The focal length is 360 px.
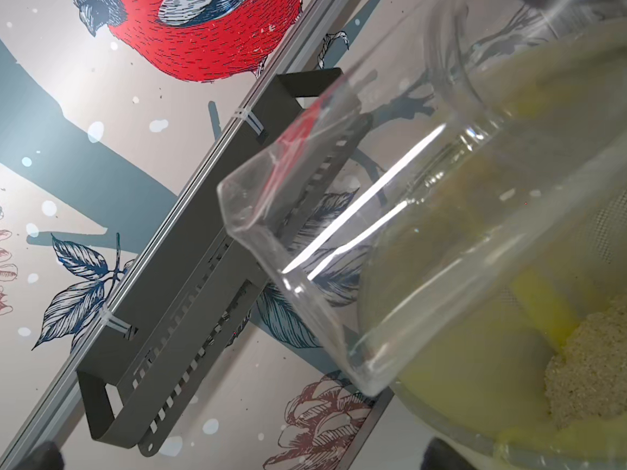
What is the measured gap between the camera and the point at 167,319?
1.347 feet

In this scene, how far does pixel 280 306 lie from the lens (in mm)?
550

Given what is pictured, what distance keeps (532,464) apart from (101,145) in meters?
0.468

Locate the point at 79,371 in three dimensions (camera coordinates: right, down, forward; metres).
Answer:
(-0.264, 0.145, 0.366)

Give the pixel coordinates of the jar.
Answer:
(453, 182)

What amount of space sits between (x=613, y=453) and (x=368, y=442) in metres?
0.462

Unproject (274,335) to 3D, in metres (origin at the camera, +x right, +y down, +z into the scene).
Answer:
(-0.063, 0.142, 0.549)

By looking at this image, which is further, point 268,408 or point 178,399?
point 268,408

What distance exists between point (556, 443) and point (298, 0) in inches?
20.36

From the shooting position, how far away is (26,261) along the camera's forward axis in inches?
15.00

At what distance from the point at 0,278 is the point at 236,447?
39.6 centimetres

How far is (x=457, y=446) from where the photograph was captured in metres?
0.214

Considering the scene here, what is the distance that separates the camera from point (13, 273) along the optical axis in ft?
1.230

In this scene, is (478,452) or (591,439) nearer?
(591,439)

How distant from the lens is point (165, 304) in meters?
0.415

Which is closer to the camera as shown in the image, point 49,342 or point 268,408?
point 49,342

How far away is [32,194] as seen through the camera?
0.379 meters

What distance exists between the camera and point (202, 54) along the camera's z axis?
45.9cm
